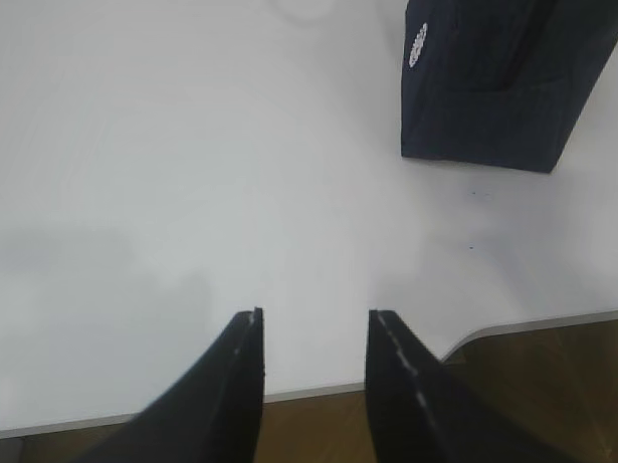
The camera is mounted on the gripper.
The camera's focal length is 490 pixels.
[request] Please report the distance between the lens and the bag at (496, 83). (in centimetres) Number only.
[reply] 33.4
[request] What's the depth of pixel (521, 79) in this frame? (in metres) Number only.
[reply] 0.330
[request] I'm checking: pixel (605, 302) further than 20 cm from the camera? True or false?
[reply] True.
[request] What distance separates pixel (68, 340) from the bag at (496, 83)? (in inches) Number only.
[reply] 13.7
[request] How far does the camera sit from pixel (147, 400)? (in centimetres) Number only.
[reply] 32.7
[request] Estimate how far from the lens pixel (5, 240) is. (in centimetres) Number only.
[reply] 41.2
